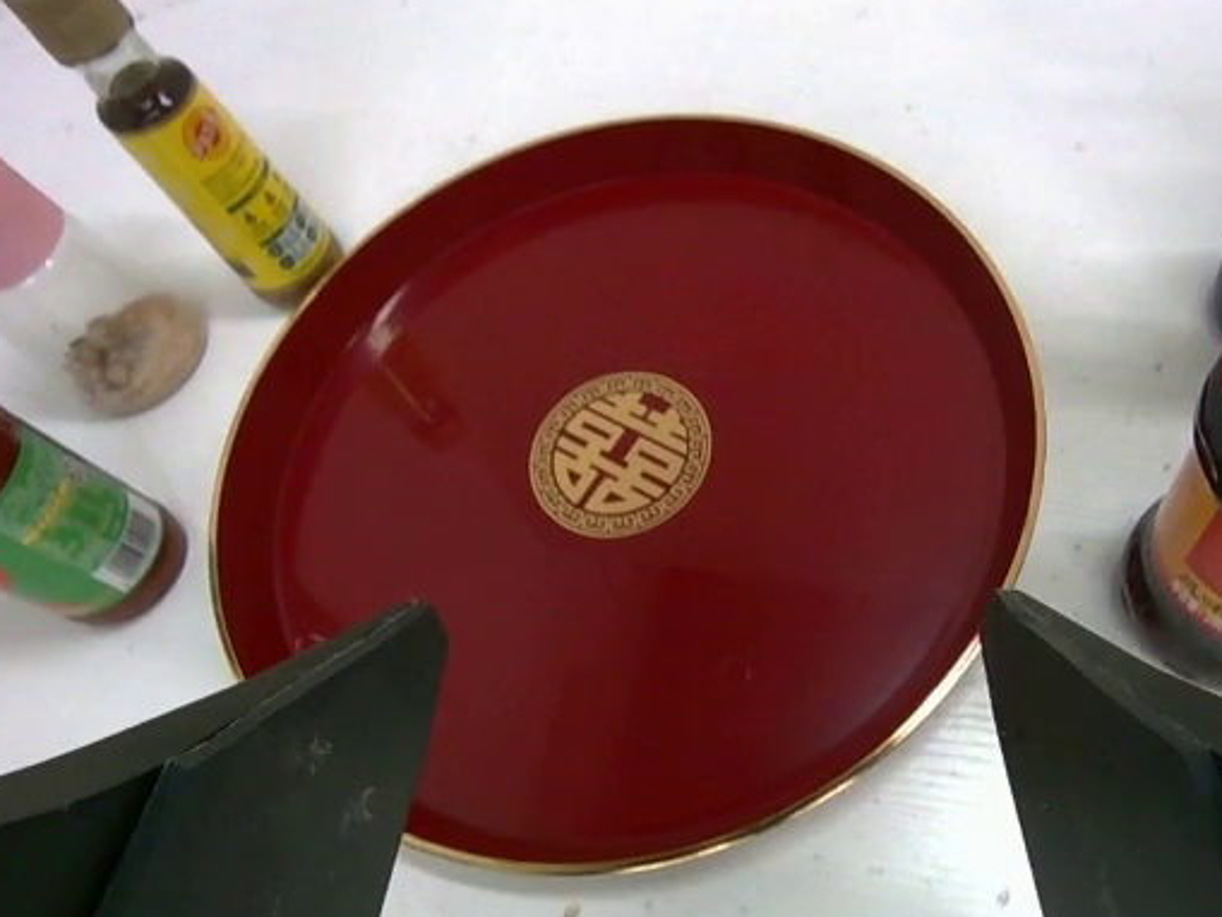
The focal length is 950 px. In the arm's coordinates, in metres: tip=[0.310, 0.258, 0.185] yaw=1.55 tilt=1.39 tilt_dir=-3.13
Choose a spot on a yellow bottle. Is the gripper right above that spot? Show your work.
Yellow bottle: at (169, 121)
Going straight down, the gripper lands at: (813, 800)
Offset right in the image ≈ -0.213 m
Offset up in the image ≈ 0.228 m
Image right, in the arm's axes = (cos(yaw), sin(yaw)) = (cos(1.55), sin(1.55)) = (0.021, 1.000)
Image up, in the arm's axes = (-sin(yaw), cos(yaw)) = (-1.000, 0.021)
Move = offset right × image right + offset up × image up = -0.213 × (0.021, 1.000) + 0.228 × (-1.000, 0.021) = (-0.232, -0.208) m
Target = tip + move = (0.310, 0.258) + (-0.232, -0.208) = (0.078, 0.050) m
Length of the move = √((-0.232)² + (-0.208)²) = 0.312 m
Lined up (within 0.02 m)? 0.312 ≥ 0.02, so no
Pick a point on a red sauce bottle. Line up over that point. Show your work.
Red sauce bottle: at (68, 536)
Going straight down, the gripper lands at: (813, 800)
Offset right in the image ≈ -0.246 m
Offset up in the image ≈ 0.089 m
Image right, in the arm's axes = (cos(yaw), sin(yaw)) = (cos(1.55), sin(1.55)) = (0.021, 1.000)
Image up, in the arm's axes = (-sin(yaw), cos(yaw)) = (-1.000, 0.021)
Move = offset right × image right + offset up × image up = -0.246 × (0.021, 1.000) + 0.089 × (-1.000, 0.021) = (-0.094, -0.244) m
Target = tip + move = (0.310, 0.258) + (-0.094, -0.244) = (0.216, 0.014) m
Length of the move = √((-0.094)² + (-0.244)²) = 0.261 m
Already lined up (within 0.02 m)? 0.261 ≥ 0.02, so no
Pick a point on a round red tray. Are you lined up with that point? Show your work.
Round red tray: at (671, 397)
Going straight down, the gripper lands at: (813, 800)
Offset right in the image ≈ -0.049 m
Offset up in the image ≈ 0.155 m
Image right, in the arm's axes = (cos(yaw), sin(yaw)) = (cos(1.55), sin(1.55)) = (0.021, 1.000)
Image up, in the arm's axes = (-sin(yaw), cos(yaw)) = (-1.000, 0.021)
Move = offset right × image right + offset up × image up = -0.049 × (0.021, 1.000) + 0.155 × (-1.000, 0.021) = (-0.156, -0.046) m
Target = tip + move = (0.310, 0.258) + (-0.156, -0.046) = (0.154, 0.212) m
Length of the move = √((-0.156)² + (-0.046)²) = 0.163 m
Lined up (within 0.02 m)? 0.163 ≥ 0.02, so no
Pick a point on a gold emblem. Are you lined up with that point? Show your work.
Gold emblem: at (623, 450)
Going straight down, the gripper lands at: (813, 800)
Offset right in the image ≈ -0.068 m
Offset up in the image ≈ 0.134 m
Image right, in the arm's axes = (cos(yaw), sin(yaw)) = (cos(1.55), sin(1.55)) = (0.021, 1.000)
Image up, in the arm's axes = (-sin(yaw), cos(yaw)) = (-1.000, 0.021)
Move = offset right × image right + offset up × image up = -0.068 × (0.021, 1.000) + 0.134 × (-1.000, 0.021) = (-0.135, -0.065) m
Target = tip + move = (0.310, 0.258) + (-0.135, -0.065) = (0.175, 0.193) m
Length of the move = √((-0.135)² + (-0.065)²) = 0.150 m
Lined up (within 0.02 m)? 0.150 ≥ 0.02, so no
